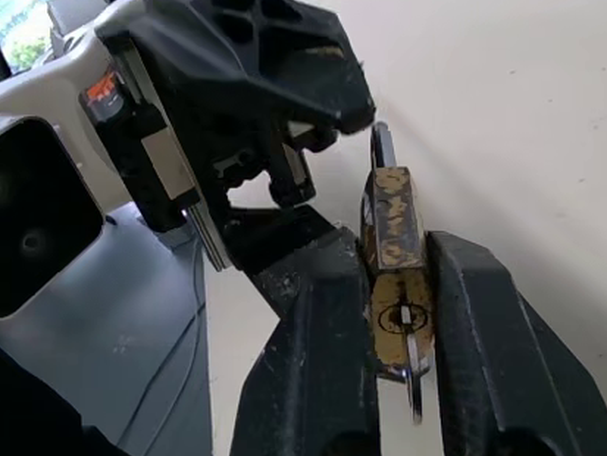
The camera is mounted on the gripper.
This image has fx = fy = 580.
i need the depth for the key at (x=413, y=383)
Measure in cm. Round it. Around 10 cm
i need the depth for point (x=425, y=152)
Measure in cm. Round it. Around 28 cm
i need the depth for point (x=160, y=100)
Measure in cm. Round it. Around 15 cm
i need the depth for point (x=588, y=392)
Measure in cm. Round it. Around 6 cm
i need the depth for point (x=551, y=290)
Measure in cm. Round it. Around 19 cm
i need the depth for point (x=77, y=36)
Measure in cm. Round it. Around 19 cm
How much distance separates the camera from point (x=578, y=147), in cm? Round it. Around 22 cm
how far away is point (x=526, y=83) from the camera in this shot
Measure in cm. Round it. Around 26 cm
